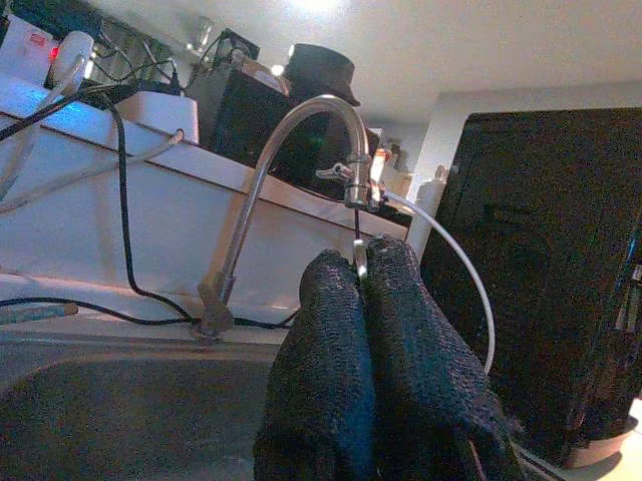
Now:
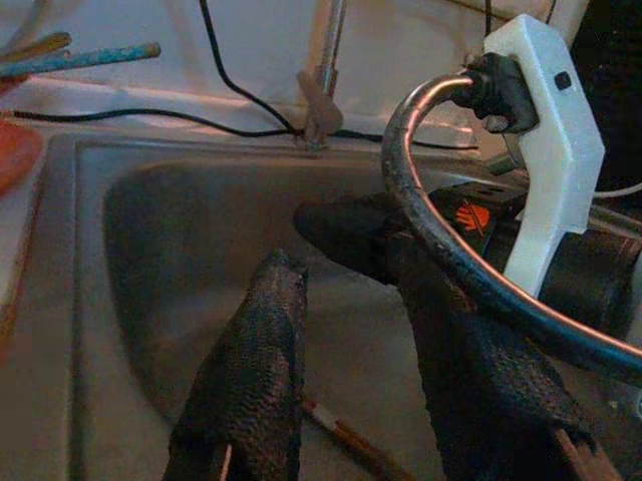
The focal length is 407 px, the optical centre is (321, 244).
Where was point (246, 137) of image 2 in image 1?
[147, 325]
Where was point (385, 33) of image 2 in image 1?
[281, 244]
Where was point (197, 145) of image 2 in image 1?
[97, 339]
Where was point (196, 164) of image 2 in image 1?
[92, 360]
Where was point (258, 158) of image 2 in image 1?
[153, 352]
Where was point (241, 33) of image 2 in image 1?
[157, 241]
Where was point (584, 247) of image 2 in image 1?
out of view
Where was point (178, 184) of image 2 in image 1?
[70, 381]
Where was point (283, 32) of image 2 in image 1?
[194, 242]
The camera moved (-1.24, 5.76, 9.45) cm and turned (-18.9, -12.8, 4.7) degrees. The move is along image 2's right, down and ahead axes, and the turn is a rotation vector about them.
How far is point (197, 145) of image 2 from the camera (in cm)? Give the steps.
In image 1: (97, 339)
Lens distortion: small
Without the rotation = (97, 339) rotated by (18.9, 12.8, -4.7) degrees = (211, 213)
Parallax in y = 213 - 145 = 68 px
Pixels from centre = 213 - 244 = -31 px
Depth = (focal length * move down - pixels from centre * move ahead) / parallax = (407 * 5.76 - (-31) * 9.45) / 68 = (2344.32 - (-292.95)) / 68 = 2637.27 / 68 = 38.8 cm
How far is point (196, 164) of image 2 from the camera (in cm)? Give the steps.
In image 1: (92, 360)
Lens distortion: small
Without the rotation = (92, 360) rotated by (18.9, 12.8, -4.7) degrees = (210, 231)
Parallax in y = 231 - 164 = 67 px
Pixels from centre = 231 - 244 = -13 px
Depth = (focal length * move down - pixels from centre * move ahead) / parallax = (407 * 5.76 - (-13) * 9.45) / 67 = (2344.32 - (-122.85)) / 67 = 2467.17 / 67 = 36.8 cm
